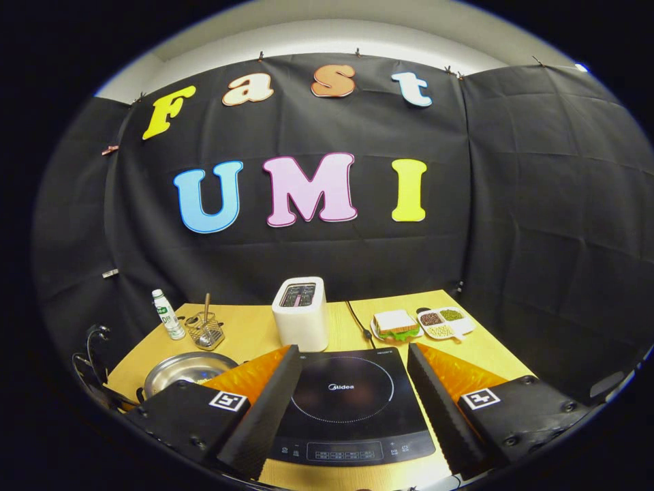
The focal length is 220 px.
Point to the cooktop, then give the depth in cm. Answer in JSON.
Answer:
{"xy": [345, 402], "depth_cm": 30.2}

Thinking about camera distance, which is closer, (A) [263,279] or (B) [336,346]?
(B) [336,346]

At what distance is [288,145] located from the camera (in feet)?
2.694

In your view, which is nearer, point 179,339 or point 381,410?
point 381,410

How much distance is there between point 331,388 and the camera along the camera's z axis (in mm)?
346

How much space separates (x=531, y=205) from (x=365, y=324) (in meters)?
0.886

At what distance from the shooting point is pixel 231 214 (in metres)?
0.859

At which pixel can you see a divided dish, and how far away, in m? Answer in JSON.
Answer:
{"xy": [447, 320], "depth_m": 0.565}

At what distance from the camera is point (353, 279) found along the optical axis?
3.166 ft

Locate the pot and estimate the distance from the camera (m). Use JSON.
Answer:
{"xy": [189, 372], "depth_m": 0.393}

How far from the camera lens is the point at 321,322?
0.527 meters

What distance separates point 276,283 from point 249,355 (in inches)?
17.72

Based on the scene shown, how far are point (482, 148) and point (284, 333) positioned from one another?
1.238 m

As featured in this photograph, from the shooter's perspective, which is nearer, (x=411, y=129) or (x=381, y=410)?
(x=381, y=410)

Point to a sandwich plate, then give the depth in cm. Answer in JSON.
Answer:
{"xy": [396, 324], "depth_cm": 55.8}

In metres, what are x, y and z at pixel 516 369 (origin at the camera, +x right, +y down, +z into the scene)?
(0.438, 0.340, 0.286)

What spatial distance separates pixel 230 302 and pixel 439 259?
1.047 metres

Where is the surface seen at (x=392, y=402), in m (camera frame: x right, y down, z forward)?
(0.107, 0.321, 0.284)

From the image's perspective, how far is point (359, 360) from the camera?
42.7cm

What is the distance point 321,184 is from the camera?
34.03 inches

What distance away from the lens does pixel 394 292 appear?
99.8cm
